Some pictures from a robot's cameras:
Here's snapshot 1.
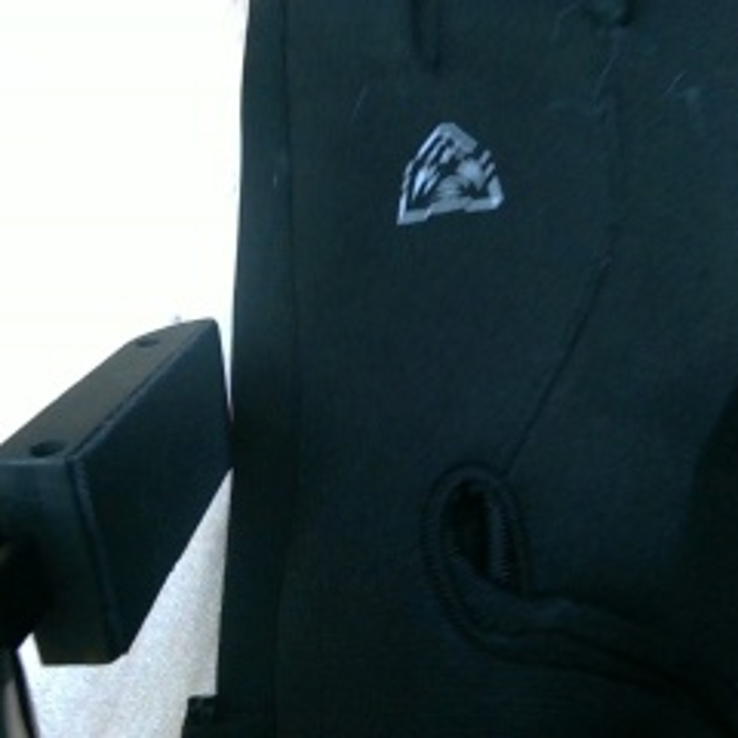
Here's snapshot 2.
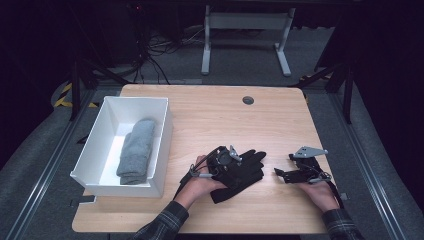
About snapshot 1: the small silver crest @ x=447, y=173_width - 15 mm
